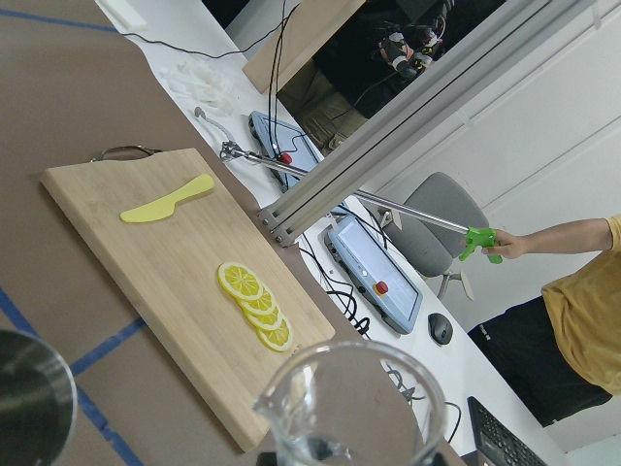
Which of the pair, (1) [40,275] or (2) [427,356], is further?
(2) [427,356]

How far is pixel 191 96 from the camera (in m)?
0.966

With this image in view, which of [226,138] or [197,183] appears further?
[226,138]

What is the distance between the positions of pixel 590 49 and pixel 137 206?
7.595 feet

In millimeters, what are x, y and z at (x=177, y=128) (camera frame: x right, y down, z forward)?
(-199, -152, 664)

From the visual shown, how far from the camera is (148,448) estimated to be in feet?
1.183

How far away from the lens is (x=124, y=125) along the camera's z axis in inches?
22.77

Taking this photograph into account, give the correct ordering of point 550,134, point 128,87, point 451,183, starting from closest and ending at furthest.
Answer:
point 128,87, point 451,183, point 550,134

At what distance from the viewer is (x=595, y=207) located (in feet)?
7.423

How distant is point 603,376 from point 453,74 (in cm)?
117.9

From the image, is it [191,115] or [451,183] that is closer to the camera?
[191,115]

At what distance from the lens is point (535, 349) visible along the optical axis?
1388mm

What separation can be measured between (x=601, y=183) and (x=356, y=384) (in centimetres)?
252.3

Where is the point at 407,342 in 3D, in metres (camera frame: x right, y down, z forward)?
(0.221, 0.257, 1.041)

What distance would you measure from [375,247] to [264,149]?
0.376 meters

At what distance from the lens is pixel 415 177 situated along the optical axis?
2.511 meters

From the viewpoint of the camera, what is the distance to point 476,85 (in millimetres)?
531

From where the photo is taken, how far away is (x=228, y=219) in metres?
0.592

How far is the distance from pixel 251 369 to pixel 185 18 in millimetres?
1064

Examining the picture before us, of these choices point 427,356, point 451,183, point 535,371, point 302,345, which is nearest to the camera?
point 302,345

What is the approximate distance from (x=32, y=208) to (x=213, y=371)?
22.5 cm

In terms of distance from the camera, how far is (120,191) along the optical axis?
477 millimetres

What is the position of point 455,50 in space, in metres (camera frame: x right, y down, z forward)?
(0.168, -0.211, 0.525)
